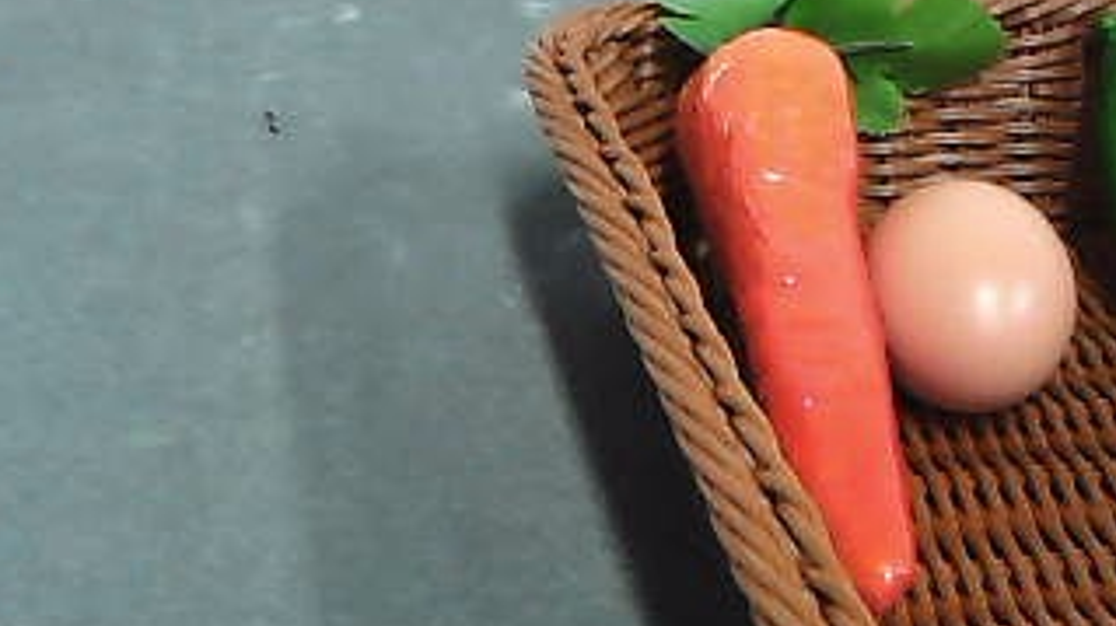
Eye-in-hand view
To remove the carrot at (764,110) from the shot by discarding one half, left or right, which half goes?
Right

Would shifting the pale egg at (974,285) to the right, in the camera's view, reduce its clearance from the carrot at (764,110)?
No

Suppose a robot must pull the pale egg at (974,285), not push it, so it ends up further off-centre in the image. Which side of the pale egg at (974,285) should the gripper hold, left or right?
Right

